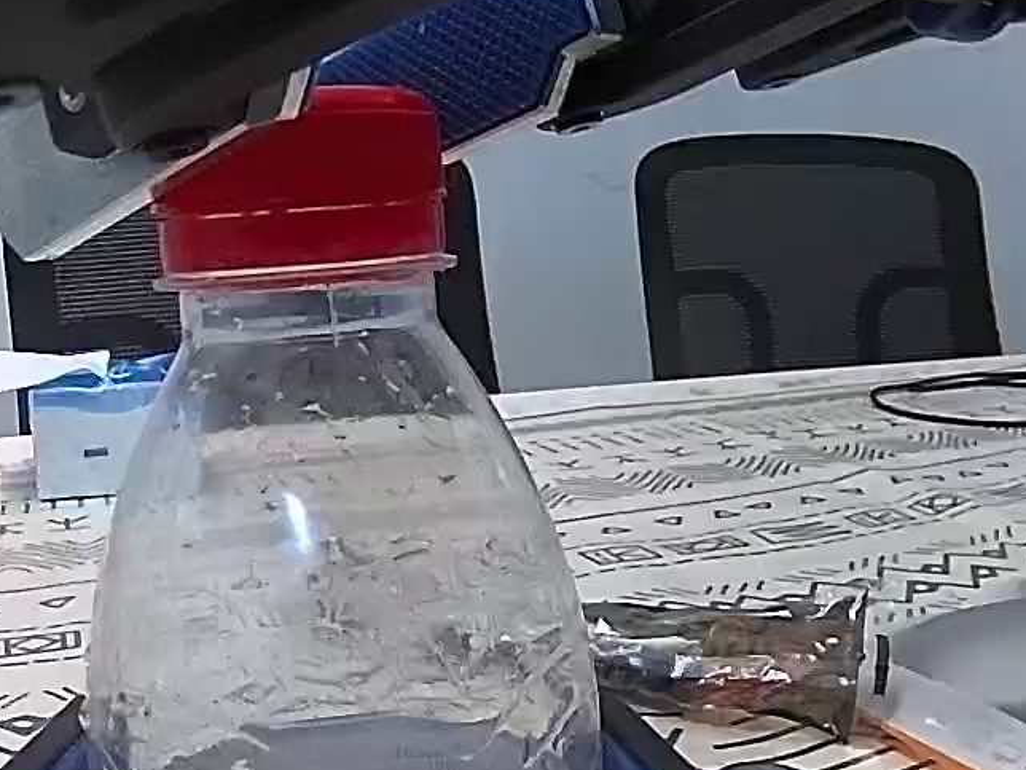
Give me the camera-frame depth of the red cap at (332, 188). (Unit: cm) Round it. 11 cm
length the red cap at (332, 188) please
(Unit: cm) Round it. 3 cm
